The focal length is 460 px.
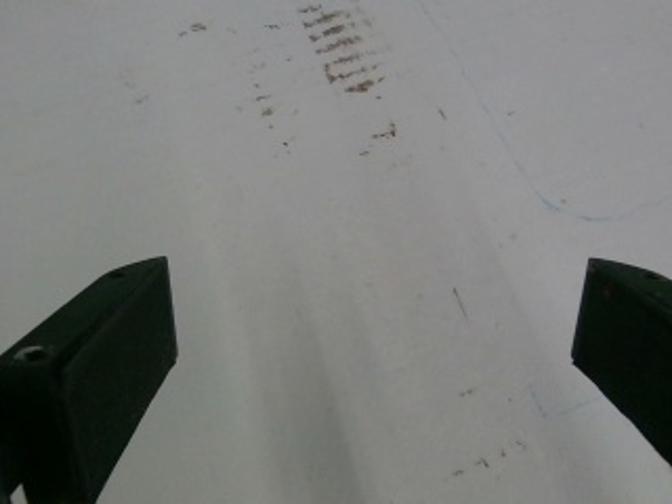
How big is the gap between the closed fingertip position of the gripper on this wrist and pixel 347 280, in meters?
0.099

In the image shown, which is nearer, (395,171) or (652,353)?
(652,353)

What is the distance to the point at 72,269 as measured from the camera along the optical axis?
0.206 m

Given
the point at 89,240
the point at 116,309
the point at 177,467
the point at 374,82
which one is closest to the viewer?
the point at 116,309

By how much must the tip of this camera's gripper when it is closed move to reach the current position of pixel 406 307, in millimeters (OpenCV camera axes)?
(24, 19, 96)

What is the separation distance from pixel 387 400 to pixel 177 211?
0.131 metres

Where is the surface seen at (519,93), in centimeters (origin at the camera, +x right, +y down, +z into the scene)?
(10.5, -9.1, 26.0)

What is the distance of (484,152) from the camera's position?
0.243 meters

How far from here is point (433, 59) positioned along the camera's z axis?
0.266m

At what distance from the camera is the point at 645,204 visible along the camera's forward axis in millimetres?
237

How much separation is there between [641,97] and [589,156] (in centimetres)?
5.9

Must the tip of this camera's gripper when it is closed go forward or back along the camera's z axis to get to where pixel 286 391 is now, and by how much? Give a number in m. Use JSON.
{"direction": "forward", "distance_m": 0.079}

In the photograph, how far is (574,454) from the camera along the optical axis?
188 mm

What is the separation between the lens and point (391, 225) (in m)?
0.224

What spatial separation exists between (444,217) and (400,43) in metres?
0.116

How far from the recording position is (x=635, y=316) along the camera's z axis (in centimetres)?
8.1

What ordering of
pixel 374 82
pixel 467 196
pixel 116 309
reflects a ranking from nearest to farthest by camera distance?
pixel 116 309, pixel 467 196, pixel 374 82

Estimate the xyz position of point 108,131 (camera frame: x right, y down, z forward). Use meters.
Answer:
(-0.119, -0.063, 0.235)

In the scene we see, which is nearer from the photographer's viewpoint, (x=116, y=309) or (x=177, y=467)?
(x=116, y=309)

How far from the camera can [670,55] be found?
0.914 ft

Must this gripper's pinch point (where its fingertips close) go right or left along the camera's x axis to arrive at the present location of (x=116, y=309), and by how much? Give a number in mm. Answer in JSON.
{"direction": "left", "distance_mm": 44}

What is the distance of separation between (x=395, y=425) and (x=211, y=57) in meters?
0.217

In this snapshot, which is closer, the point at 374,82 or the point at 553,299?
the point at 553,299

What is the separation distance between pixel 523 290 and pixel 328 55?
16.8 cm

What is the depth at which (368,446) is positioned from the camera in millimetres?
185

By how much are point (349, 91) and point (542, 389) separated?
17.9 cm

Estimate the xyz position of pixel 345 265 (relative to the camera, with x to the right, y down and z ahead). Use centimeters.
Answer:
(0.4, 0.6, 21.4)
